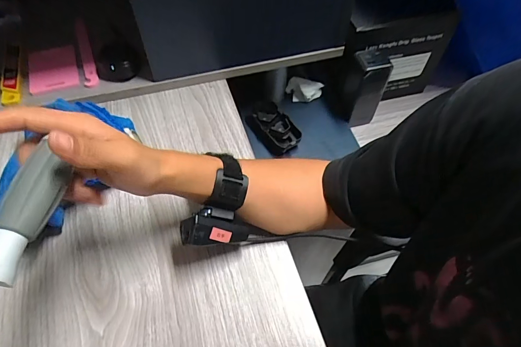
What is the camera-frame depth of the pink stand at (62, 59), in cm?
50.7
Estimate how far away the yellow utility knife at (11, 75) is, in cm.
50.2
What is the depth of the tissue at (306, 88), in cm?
64.3
